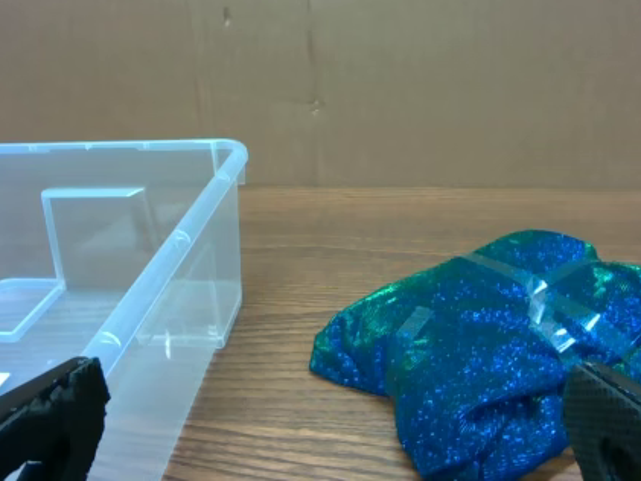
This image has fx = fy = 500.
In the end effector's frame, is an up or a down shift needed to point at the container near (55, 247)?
down
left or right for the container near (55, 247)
left
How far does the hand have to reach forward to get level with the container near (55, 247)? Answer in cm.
31.1
